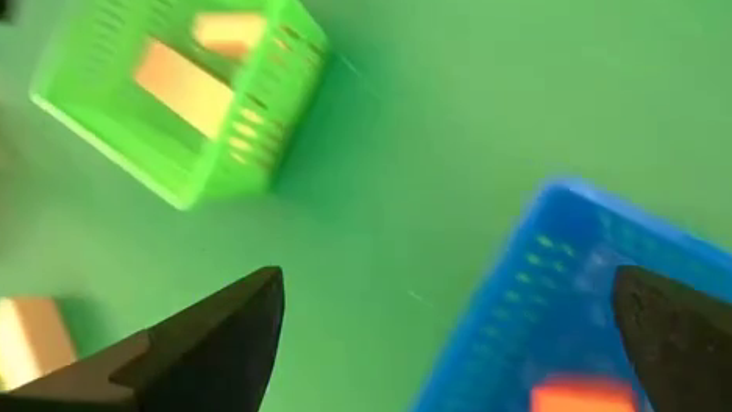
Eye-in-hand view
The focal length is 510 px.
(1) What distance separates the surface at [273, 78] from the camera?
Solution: 23.0 centimetres, roughly.
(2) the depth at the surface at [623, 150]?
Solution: It's roughly 18.5 centimetres from the lens.
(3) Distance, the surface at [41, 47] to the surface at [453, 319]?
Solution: Looks like 38.2 centimetres.
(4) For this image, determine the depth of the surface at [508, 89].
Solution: Close to 21.0 centimetres.
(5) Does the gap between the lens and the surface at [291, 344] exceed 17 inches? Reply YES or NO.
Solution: NO
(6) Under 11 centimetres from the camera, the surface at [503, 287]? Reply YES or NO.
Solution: NO
